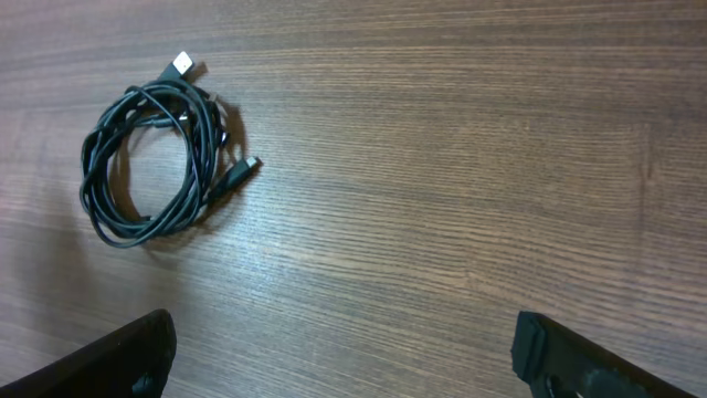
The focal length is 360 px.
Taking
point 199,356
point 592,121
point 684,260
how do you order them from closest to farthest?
point 684,260 < point 592,121 < point 199,356

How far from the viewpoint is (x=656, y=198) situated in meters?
0.17

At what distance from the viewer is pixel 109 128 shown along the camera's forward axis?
0.898 ft

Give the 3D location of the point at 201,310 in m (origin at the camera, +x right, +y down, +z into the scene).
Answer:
(-0.097, 0.073, 0.233)

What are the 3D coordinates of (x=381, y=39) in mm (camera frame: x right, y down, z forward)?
(21, -106, 238)

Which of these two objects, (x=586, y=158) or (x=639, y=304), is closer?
(x=639, y=304)

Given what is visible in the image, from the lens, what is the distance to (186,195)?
0.784ft

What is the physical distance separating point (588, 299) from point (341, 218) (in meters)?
0.13

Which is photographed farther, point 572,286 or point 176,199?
point 176,199

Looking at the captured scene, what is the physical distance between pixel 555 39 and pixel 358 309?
19.2cm

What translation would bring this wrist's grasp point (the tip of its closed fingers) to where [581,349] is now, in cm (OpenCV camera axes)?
(4.7, -0.4, -2.3)

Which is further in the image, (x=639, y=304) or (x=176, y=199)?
(x=176, y=199)

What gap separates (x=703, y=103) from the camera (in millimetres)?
176

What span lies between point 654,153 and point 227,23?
29.5 centimetres

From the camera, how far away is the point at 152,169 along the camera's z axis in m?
0.27

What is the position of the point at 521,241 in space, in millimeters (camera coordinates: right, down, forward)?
(90, 23, 187)

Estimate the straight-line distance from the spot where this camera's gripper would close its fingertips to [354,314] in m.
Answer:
0.11

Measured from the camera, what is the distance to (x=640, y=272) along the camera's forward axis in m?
0.17

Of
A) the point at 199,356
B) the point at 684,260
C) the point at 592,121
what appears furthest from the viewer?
the point at 199,356

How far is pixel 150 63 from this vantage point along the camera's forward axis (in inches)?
11.76

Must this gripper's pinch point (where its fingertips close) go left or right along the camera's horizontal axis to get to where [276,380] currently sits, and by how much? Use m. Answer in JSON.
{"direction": "left", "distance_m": 0.043}

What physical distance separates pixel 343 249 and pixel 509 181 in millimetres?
101

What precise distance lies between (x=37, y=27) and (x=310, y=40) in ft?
1.03

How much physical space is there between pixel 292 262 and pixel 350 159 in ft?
0.24

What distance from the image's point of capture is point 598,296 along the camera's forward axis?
0.17m

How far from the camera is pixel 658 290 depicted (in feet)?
0.54

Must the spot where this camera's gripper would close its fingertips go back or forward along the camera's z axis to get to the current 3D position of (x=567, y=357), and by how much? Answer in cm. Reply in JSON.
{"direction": "back", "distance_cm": 1.9}
